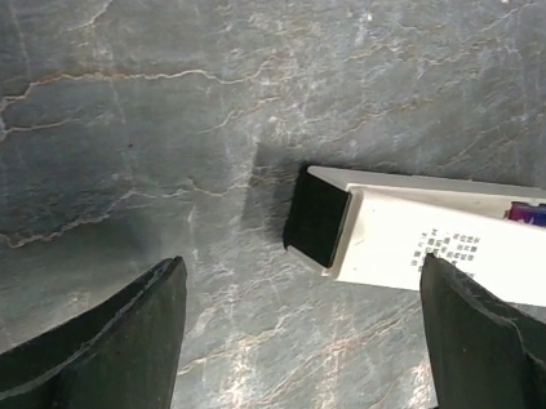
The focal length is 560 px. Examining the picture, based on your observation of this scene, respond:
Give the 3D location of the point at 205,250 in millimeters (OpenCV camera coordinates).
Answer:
(-19, 14, 165)

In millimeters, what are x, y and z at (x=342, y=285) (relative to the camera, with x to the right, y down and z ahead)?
(26, 30, 206)

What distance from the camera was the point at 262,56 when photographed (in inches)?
6.02

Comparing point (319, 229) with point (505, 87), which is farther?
point (505, 87)

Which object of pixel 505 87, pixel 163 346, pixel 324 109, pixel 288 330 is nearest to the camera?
pixel 163 346

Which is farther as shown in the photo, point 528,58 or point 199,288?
point 528,58

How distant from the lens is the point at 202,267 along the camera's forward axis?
0.546 feet

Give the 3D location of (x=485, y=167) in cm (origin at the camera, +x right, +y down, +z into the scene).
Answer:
(9.2, -1.6, 23.3)

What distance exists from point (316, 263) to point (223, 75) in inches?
2.39

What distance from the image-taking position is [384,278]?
0.170 meters

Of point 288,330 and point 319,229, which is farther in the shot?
point 288,330

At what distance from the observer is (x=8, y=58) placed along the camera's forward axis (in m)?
0.119

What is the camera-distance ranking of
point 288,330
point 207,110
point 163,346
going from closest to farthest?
point 163,346
point 207,110
point 288,330

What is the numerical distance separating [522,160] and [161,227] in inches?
6.94

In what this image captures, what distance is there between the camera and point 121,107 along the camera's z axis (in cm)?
13.6

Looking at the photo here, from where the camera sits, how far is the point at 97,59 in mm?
129

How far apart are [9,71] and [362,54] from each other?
0.328 feet

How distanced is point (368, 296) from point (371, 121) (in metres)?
0.072

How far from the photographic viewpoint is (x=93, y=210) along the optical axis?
14.1 centimetres

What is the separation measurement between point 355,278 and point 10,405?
4.53 inches

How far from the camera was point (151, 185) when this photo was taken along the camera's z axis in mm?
147

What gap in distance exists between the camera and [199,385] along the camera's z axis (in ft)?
0.597

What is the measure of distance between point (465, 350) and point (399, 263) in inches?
2.53
